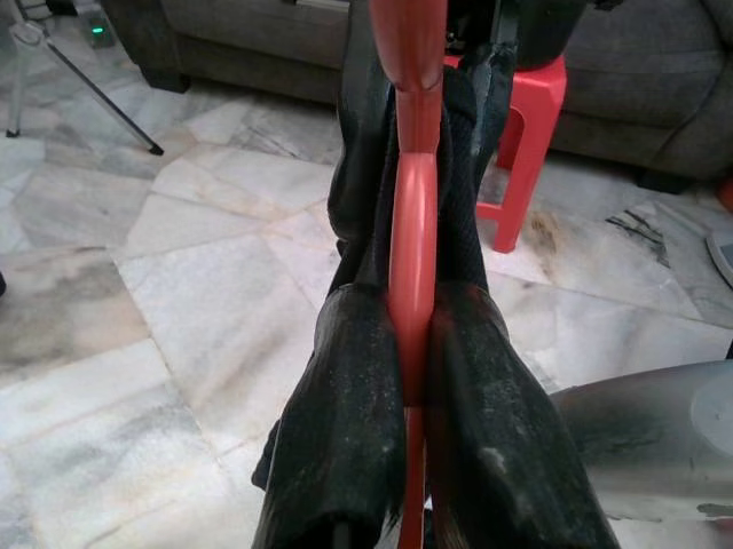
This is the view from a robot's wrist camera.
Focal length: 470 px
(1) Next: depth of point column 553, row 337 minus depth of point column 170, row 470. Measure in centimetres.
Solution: Relative to point column 170, row 470, point column 553, row 337 is further back by 21.5cm.
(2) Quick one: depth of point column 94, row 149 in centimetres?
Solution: Point column 94, row 149 is at a depth of 122.8cm.
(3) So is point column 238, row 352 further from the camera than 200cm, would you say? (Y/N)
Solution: N
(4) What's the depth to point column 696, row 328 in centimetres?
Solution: Point column 696, row 328 lies at roughly 106.9cm from the camera.
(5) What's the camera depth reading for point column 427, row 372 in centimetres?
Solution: Measured from the camera, point column 427, row 372 is 7.5cm away.
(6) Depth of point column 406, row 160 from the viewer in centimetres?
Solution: Measured from the camera, point column 406, row 160 is 8.9cm away.
